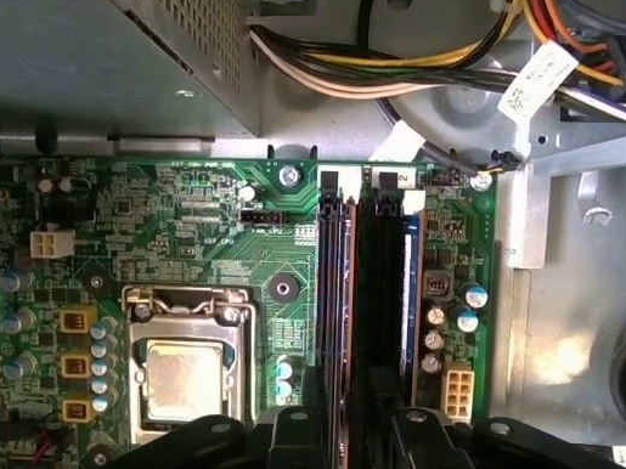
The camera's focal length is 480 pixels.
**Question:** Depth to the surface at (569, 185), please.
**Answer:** 196 mm.

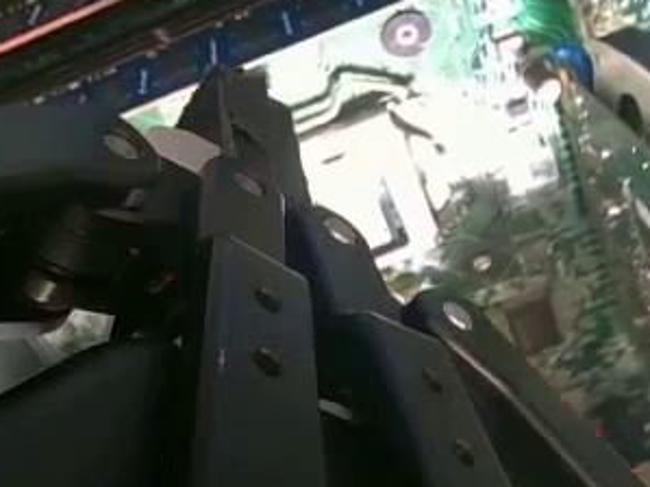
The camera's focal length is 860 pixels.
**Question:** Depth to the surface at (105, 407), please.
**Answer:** 76 mm.

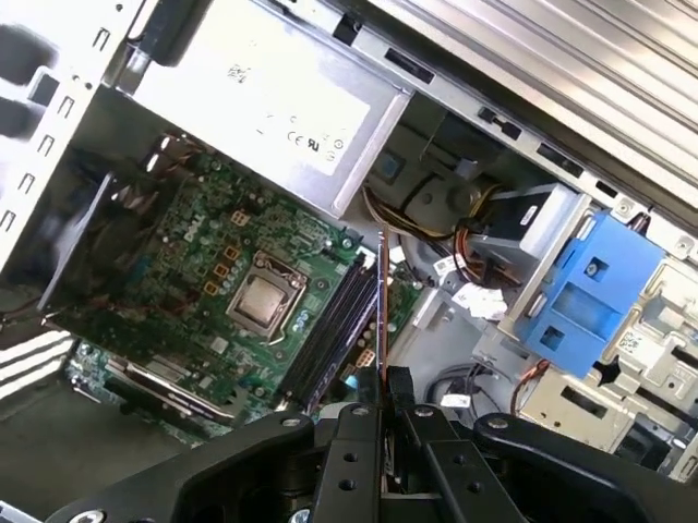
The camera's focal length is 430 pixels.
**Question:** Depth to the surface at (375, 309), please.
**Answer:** 376 mm.

